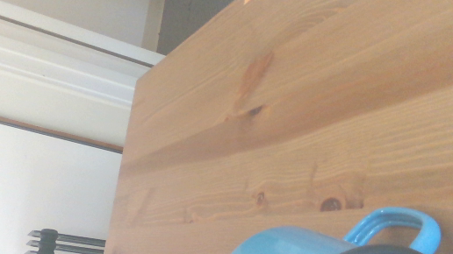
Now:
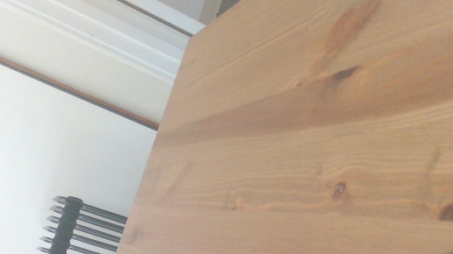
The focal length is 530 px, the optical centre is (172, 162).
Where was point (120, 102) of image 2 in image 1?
[81, 132]
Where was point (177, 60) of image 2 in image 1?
[130, 89]
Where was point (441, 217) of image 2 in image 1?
[321, 209]
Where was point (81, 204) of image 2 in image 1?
[56, 235]
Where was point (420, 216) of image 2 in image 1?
[309, 211]
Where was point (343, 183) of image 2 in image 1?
[262, 193]
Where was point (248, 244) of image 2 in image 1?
[205, 248]
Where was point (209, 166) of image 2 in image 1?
[168, 190]
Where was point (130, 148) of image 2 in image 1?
[96, 174]
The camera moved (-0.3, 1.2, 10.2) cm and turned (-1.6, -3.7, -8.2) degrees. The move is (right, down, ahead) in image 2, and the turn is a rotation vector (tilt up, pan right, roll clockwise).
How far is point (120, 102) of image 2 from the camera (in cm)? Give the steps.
In image 1: (81, 132)
Lens distortion: small
Without the rotation = (81, 132) rotated by (1.6, 3.7, 8.2) degrees = (122, 107)
Disparity in y = 107 - 102 = 5 px, too small to triangulate
Depth: about 231.9 cm
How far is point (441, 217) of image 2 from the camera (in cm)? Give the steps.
In image 1: (321, 209)
Lens distortion: small
Without the rotation = (321, 209) rotated by (1.6, 3.7, 8.2) degrees = (351, 219)
Disparity in x = 351 - 441 = -90 px
Pixels from centre = 351 - 172 = 179 px
Depth = (focal length * move right - pixels from centre * move ahead) / disparity = (530 * (-0.3) - 179 * 10.2) / (-90) = (-159 - 1825.8) / (-90) = -1984.8 / (-90) = 22.1 cm
